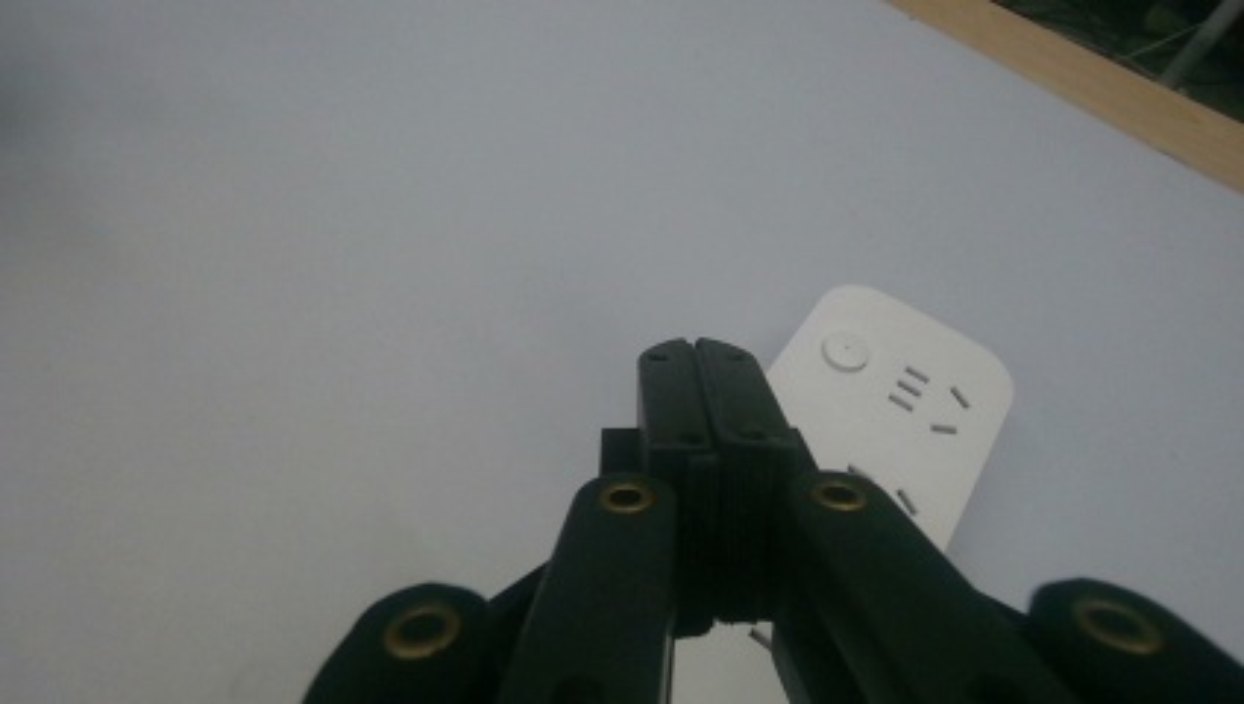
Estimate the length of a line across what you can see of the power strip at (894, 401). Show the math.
Physical size: about 6.6 cm
Endpoints: (796, 335), (983, 462)
Size in pixels = sqrt((983 - 796)^2 + (462 - 335)^2) = 226 px
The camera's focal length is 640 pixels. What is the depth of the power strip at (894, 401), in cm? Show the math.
Distance from the camera = focal length * physical size / size in pixels = 640 * 6.6 / 226 = 18.7 cm
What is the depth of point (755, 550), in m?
0.078
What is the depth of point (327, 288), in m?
0.251
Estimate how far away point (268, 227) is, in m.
0.267
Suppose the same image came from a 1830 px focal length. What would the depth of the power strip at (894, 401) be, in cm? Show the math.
Distance from the camera = focal length * physical size / size in pixels = 1830 * 6.6 / 226 = 53.4 cm
